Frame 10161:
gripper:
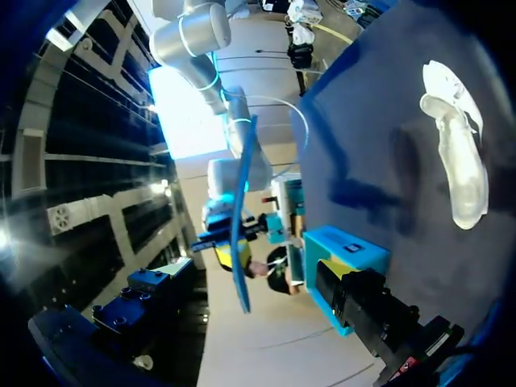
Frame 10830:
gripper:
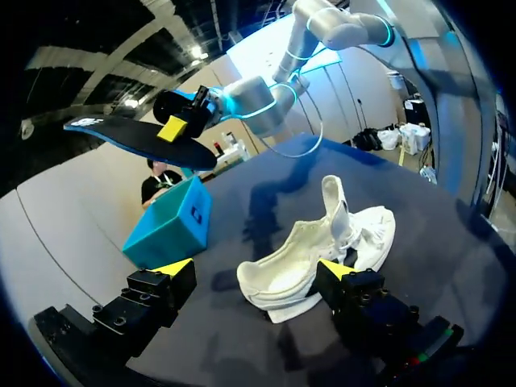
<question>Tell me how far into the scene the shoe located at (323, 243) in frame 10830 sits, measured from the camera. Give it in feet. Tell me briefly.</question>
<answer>Somewhere near 0.8 feet.</answer>
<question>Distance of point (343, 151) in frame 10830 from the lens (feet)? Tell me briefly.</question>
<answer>It's 2.0 feet away.</answer>
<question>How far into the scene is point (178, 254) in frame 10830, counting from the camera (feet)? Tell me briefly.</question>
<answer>1.6 feet or so.</answer>
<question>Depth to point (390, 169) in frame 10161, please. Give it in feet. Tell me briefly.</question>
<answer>1.1 feet.</answer>
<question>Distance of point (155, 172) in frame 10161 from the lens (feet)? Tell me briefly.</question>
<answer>Maybe 15.3 feet.</answer>
